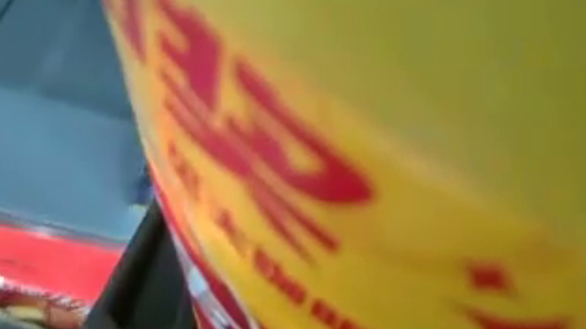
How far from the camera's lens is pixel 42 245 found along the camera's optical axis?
0.404 m

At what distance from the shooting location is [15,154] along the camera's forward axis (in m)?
0.437

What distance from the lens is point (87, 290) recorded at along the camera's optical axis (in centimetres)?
41.6

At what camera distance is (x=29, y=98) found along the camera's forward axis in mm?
479

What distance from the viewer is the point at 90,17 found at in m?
0.571

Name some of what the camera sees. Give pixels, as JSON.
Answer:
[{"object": "yellow package", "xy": [498, 109]}]

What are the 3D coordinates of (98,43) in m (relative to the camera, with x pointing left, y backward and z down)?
(0.173, -0.551, -0.107)

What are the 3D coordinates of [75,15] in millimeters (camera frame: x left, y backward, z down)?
(198, -566, -136)

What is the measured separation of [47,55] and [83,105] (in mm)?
63

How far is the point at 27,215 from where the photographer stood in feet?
1.333

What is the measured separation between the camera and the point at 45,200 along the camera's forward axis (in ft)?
1.377

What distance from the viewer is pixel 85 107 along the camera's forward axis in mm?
494
